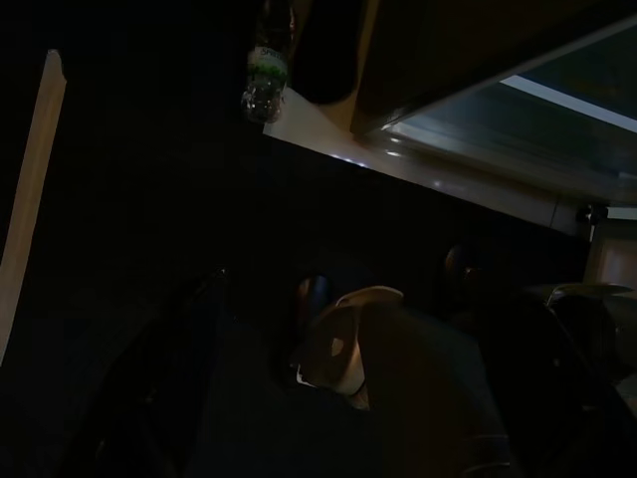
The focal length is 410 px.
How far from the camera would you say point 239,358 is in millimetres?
603

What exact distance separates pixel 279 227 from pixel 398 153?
21.4 cm

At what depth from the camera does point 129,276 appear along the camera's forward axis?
21.72 inches

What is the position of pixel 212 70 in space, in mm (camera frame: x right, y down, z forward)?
(-147, -223, 535)

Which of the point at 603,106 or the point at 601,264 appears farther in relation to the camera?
the point at 601,264

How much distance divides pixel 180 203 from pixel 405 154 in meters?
0.340

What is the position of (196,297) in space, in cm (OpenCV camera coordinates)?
(-2.8, 1.3, 8.8)

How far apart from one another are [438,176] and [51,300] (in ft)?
1.879

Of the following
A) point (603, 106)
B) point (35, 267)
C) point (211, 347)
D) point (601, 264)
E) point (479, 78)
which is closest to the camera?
point (211, 347)

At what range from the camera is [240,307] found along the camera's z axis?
0.599 meters

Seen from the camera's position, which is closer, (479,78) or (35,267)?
(479,78)

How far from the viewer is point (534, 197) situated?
2.199 feet

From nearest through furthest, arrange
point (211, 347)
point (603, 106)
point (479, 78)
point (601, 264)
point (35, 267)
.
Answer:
1. point (211, 347)
2. point (479, 78)
3. point (603, 106)
4. point (35, 267)
5. point (601, 264)

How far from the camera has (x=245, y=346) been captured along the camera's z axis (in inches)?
23.78

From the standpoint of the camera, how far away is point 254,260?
0.597 meters

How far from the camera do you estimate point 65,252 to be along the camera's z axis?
1.698 ft

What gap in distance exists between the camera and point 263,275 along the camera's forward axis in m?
0.602

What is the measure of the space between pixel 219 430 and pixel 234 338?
142 millimetres

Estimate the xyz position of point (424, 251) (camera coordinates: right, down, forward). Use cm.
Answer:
(16.0, 2.0, 64.7)

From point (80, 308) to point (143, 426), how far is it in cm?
55.7

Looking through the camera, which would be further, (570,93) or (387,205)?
(387,205)

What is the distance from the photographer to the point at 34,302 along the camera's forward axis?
0.514 metres

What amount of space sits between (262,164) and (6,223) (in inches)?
12.78
